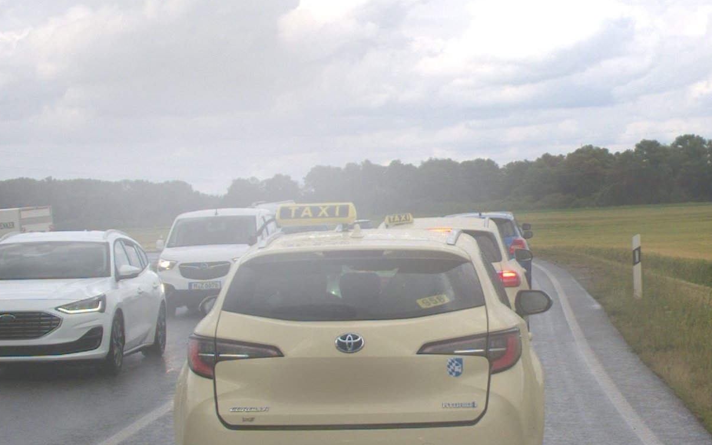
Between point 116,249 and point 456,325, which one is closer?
point 456,325

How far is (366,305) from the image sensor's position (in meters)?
9.58

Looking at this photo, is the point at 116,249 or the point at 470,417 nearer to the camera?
the point at 470,417

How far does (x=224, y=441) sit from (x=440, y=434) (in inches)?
37.3

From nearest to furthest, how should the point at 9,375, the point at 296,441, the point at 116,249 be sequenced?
the point at 296,441 → the point at 9,375 → the point at 116,249

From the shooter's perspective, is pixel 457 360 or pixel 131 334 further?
pixel 131 334

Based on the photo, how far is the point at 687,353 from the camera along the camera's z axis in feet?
66.6

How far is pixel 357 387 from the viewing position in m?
8.84

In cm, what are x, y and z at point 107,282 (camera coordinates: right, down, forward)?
(-254, 61, 2071)

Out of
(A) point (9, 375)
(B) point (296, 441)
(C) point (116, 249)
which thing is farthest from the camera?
(C) point (116, 249)

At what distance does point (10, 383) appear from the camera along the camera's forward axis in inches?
772

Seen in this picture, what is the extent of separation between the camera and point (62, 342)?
784 inches

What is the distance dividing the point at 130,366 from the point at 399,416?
39.4 feet

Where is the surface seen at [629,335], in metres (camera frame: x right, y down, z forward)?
(3.24, 1.32, 23.85)

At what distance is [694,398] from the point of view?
1609cm

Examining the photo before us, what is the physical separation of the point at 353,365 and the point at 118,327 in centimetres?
1164

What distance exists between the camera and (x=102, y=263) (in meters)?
23.1

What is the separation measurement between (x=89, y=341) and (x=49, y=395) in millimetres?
2218

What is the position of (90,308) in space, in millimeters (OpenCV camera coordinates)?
(-2607, 839, 19942)

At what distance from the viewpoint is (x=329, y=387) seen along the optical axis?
8.86 m

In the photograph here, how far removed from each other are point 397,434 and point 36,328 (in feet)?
38.4

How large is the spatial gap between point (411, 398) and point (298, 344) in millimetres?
542

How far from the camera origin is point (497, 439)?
8734 mm
